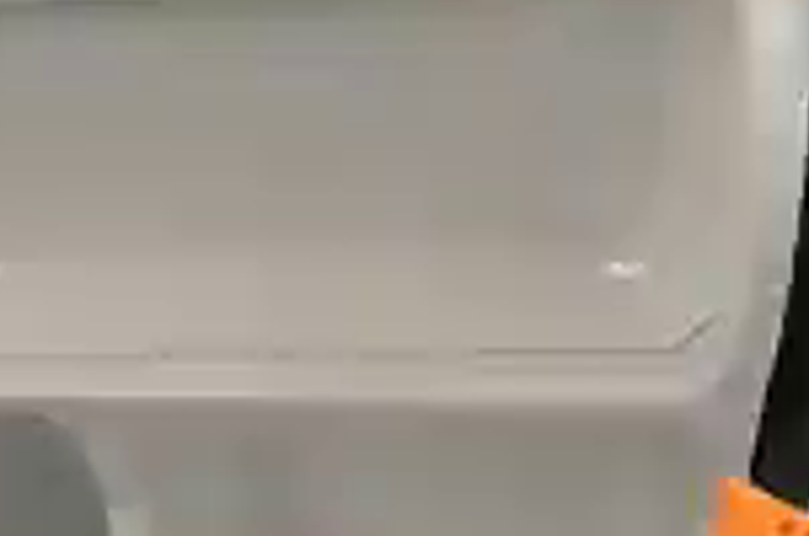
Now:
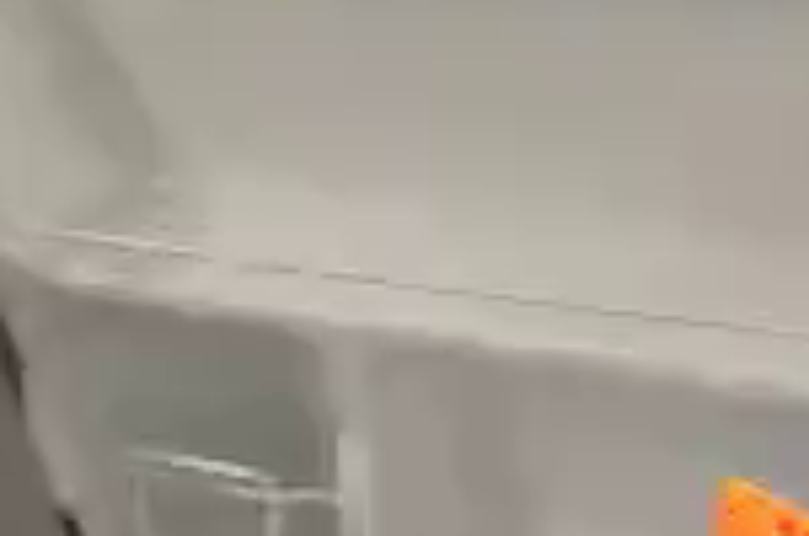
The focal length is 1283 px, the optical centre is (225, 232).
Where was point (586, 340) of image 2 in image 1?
[339, 383]
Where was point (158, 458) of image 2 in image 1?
out of view
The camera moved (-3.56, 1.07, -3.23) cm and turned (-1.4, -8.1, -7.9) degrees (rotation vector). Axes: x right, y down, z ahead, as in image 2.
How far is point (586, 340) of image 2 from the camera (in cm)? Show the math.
Match in image 1: (339, 383)
Lens distortion: small
With the camera's turn undone = (339, 383) rotated by (1.4, 8.1, 7.9) degrees = (504, 381)
Disparity in x = 504 - 586 = -82 px
Pixels from centre = 504 - 225 = 279 px
Depth = (focal length · move right - pixels from centre · move ahead) / disparity = (1283 · (-3.56) - 279 · (-3.23)) / (-82) = (-4567.48 - (-901.17)) / (-82) = -3666.31 / (-82) = 44.7 cm
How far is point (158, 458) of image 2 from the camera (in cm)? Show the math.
Match in image 1: out of view, so can't triangulate
Depth ≈ 58.7 cm
